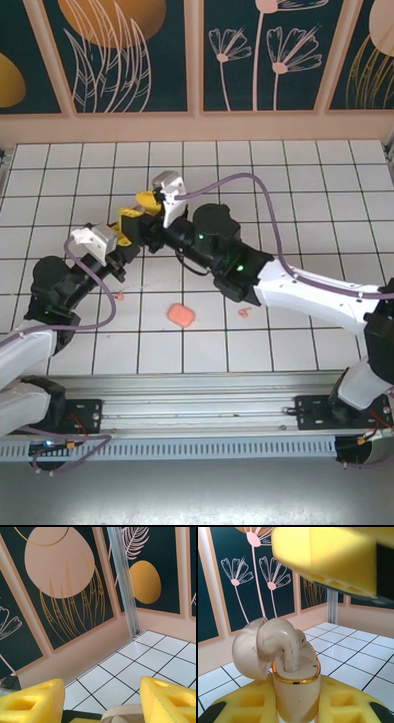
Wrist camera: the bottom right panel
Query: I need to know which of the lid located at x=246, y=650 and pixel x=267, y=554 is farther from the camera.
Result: pixel x=267, y=554
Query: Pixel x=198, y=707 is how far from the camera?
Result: about 391 millimeters
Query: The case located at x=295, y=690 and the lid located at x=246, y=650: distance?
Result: about 29 millimeters
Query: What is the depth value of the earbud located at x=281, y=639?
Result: about 74 millimeters
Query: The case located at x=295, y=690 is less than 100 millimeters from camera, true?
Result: yes
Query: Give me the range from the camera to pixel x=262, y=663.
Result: about 79 millimeters
